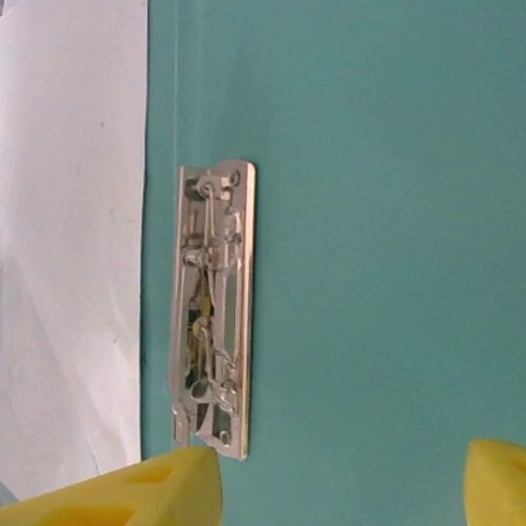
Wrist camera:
From the fingertips, the distance to the clip comes to 0.10m.
